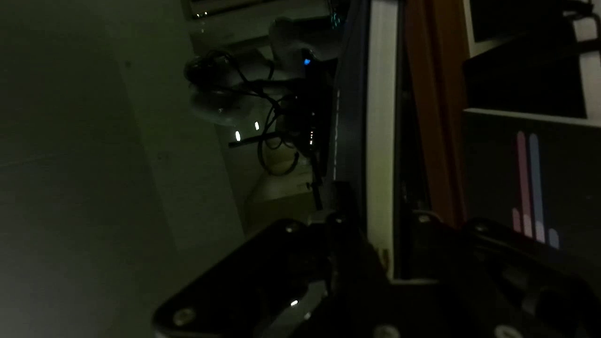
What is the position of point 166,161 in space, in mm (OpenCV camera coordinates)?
(-1566, -97, 3974)

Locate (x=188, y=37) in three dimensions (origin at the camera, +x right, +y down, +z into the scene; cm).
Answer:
(-126.3, -147.6, 382.7)

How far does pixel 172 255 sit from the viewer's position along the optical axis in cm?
404.7

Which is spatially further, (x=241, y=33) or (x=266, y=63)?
(x=241, y=33)

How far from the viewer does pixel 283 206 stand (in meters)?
4.605

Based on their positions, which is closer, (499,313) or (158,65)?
(499,313)

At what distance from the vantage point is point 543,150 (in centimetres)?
21.6

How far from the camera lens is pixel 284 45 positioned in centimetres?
128.4

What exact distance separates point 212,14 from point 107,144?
1861mm

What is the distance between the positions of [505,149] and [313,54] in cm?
113.5

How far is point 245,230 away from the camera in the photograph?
4.291 metres

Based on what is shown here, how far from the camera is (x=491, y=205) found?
0.299 meters

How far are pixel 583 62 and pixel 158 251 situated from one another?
4.088 metres

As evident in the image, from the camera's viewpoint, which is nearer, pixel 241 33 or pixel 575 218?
pixel 575 218

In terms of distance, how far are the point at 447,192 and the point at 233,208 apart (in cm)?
389.4

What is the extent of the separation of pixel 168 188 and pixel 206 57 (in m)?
2.849

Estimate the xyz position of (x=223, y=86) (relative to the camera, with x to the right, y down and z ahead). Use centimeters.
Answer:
(-34.6, -36.5, 150.6)

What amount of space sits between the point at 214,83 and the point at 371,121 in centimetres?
148.3

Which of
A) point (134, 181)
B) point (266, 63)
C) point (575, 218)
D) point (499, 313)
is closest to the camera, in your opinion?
point (499, 313)

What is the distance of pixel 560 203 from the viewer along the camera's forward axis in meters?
0.207

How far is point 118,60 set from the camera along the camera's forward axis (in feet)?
12.307

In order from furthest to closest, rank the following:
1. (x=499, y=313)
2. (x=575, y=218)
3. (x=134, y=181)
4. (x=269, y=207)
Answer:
1. (x=269, y=207)
2. (x=134, y=181)
3. (x=575, y=218)
4. (x=499, y=313)

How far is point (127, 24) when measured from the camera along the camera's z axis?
372.7cm
